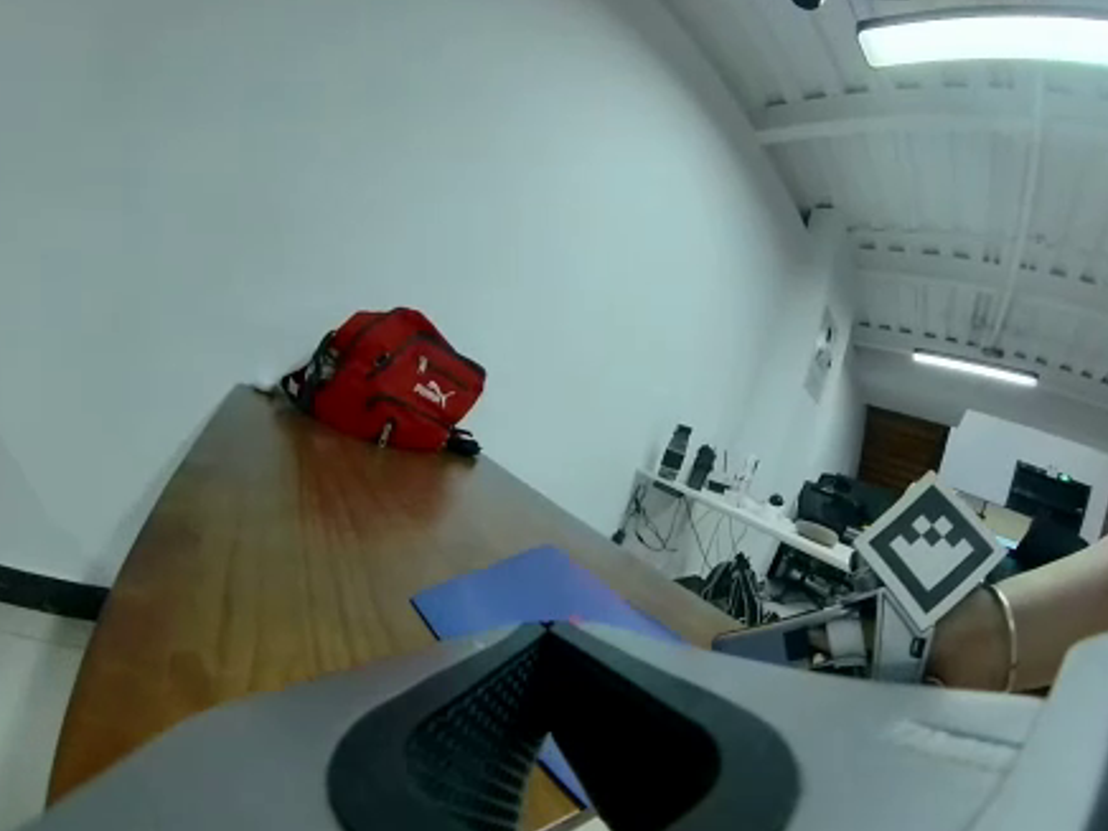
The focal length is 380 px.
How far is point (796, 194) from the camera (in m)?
2.086
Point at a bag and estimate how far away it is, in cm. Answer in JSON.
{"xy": [385, 377], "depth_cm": 74.3}
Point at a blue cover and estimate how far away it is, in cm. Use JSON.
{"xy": [537, 585], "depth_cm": 39.1}
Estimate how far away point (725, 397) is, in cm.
200.3
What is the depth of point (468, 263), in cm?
99.6
